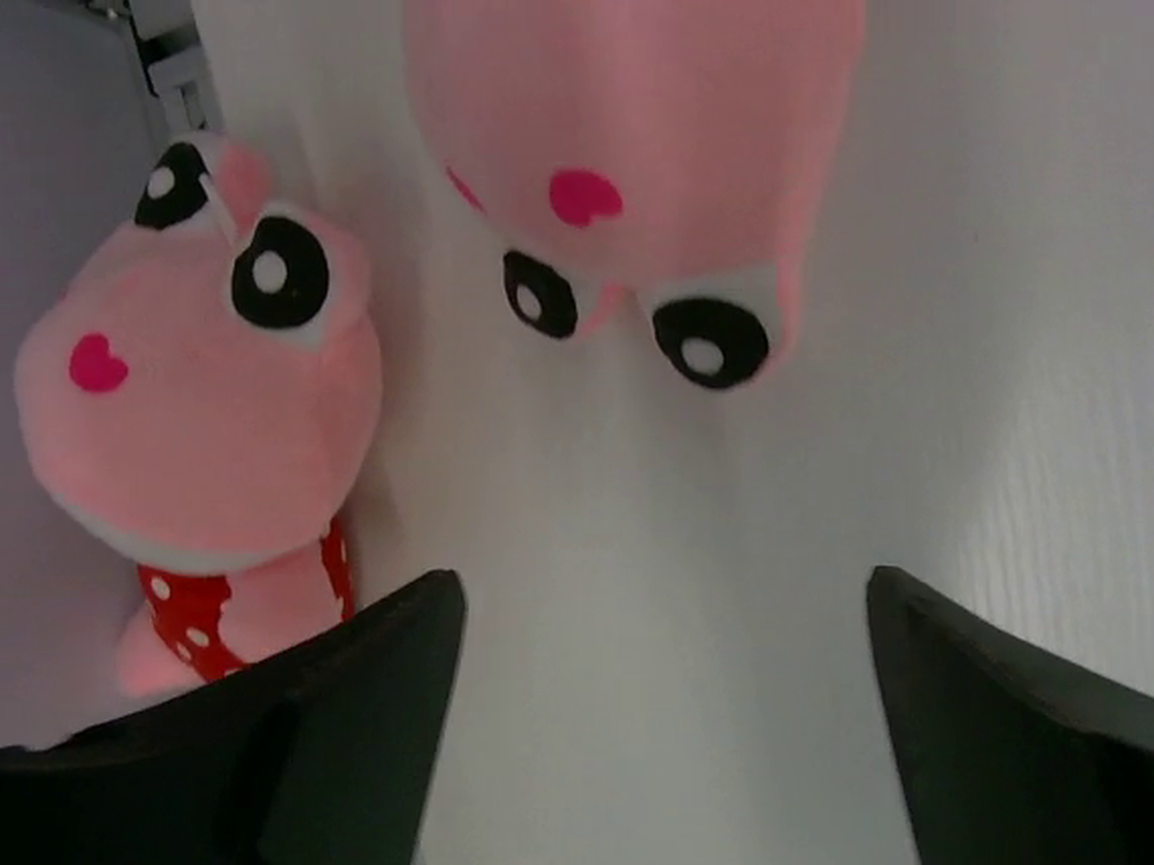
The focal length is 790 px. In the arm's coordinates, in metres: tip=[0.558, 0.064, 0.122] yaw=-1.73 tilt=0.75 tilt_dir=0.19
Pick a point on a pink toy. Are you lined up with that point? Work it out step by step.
Pink toy: at (199, 382)
Where the gripper would land, going straight down: (760, 495)
Gap right in the picture ≈ -0.125 m
Gap up in the picture ≈ 0.037 m
Picture right, in the arm's axes = (cos(yaw), sin(yaw)) = (cos(-1.73), sin(-1.73)) = (-0.159, -0.987)
Picture up, in the arm's axes = (-sin(yaw), cos(yaw)) = (0.987, -0.159)
Move = gap right * picture right + gap up * picture up = -0.125 * (-0.159, -0.987) + 0.037 * (0.987, -0.159) = (0.056, 0.117) m
Target = tip + move = (0.558, 0.064) + (0.056, 0.117) = (0.614, 0.181) m
Length of the move = sqrt(0.056^2 + 0.117^2) = 0.130 m
Lined up (within 0.02 m)? 0.130 >= 0.02, so no
